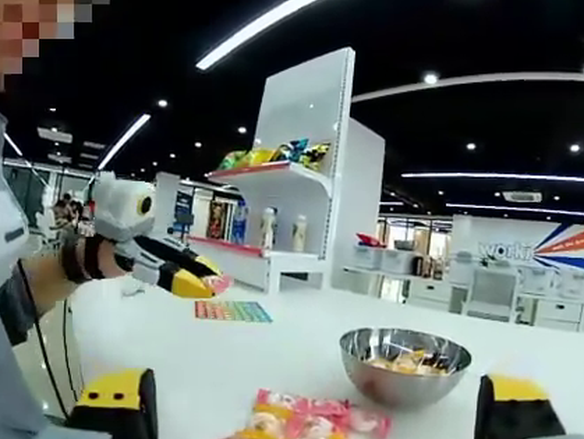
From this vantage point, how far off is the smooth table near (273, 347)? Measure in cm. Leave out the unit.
56.8
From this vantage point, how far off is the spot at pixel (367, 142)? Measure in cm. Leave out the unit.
367.7
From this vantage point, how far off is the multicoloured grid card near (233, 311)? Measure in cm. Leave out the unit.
80.1
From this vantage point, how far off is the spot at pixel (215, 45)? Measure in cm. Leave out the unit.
231.4
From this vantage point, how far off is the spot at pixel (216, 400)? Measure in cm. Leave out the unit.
33.4
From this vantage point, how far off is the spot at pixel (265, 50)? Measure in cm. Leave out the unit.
286.4
